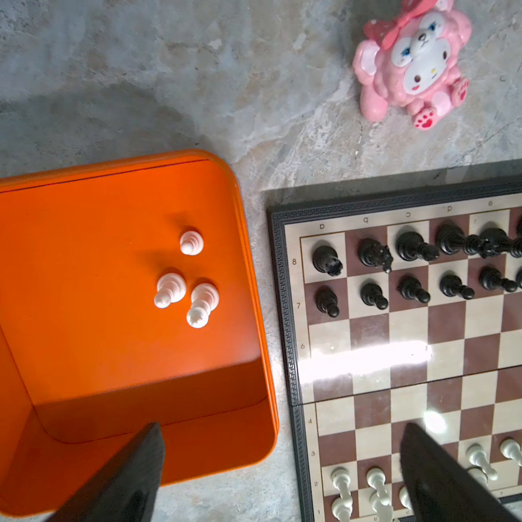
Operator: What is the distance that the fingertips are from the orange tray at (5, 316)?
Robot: 0.224 m
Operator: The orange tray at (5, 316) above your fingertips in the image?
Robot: yes
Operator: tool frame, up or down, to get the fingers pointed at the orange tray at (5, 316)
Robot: down
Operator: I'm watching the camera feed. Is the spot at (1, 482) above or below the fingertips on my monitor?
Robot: below
